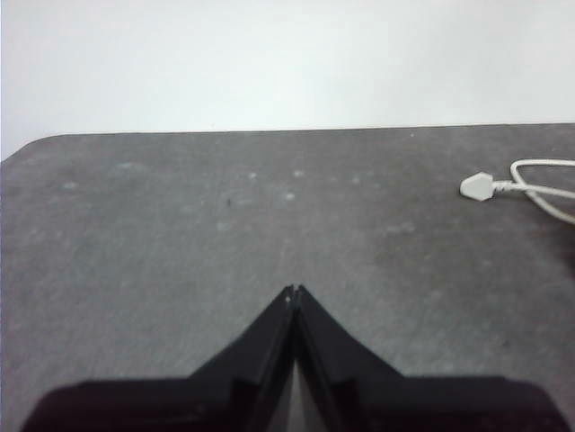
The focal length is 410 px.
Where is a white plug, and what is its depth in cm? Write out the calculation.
Position in the image: (478, 186)
Edge pixels: (477, 174), (477, 200)
Span in the image = 200 - 174 = 26 px
Physical span: about 3.1 cm
Depth = focal length * physical span / span in the image = 410 * 3.1 / 26 = 48.9 cm
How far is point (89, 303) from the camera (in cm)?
33.3
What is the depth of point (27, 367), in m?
0.277
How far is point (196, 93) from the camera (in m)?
0.677
